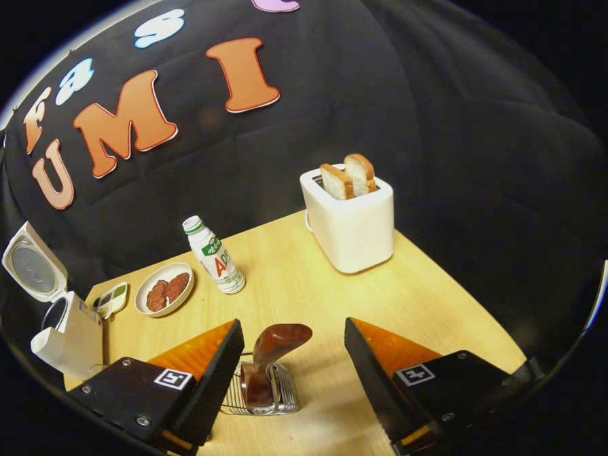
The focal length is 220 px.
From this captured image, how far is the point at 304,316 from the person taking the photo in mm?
349

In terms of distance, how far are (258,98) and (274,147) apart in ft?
0.628

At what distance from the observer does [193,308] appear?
41.9 cm

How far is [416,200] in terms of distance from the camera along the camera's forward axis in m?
0.837

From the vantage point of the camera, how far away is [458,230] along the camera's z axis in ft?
2.237

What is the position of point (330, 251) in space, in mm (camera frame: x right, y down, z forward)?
(50, 49, 408)

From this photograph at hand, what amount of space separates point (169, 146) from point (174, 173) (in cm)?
10.3

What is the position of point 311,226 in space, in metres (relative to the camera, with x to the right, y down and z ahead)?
(0.019, -0.004, 0.533)

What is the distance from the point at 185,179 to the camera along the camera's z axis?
0.608 metres

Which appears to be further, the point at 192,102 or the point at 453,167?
the point at 453,167

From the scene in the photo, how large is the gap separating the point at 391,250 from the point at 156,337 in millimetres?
552

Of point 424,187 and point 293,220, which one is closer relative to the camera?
point 293,220

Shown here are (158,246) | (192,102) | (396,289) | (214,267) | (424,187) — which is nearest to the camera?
(396,289)

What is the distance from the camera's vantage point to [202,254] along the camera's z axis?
37.1 centimetres

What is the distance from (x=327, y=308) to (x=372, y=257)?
13.3cm

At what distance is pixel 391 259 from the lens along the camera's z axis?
41.2cm

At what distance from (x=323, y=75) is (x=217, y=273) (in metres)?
0.714

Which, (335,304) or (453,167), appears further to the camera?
(453,167)

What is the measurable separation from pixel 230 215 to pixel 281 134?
0.354 metres

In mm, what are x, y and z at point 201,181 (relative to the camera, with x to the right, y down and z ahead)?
(-326, -169, 630)

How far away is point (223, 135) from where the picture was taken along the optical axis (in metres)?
0.573

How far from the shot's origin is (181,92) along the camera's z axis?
1.455ft

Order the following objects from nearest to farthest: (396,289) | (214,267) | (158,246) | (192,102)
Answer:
(396,289) → (214,267) → (192,102) → (158,246)
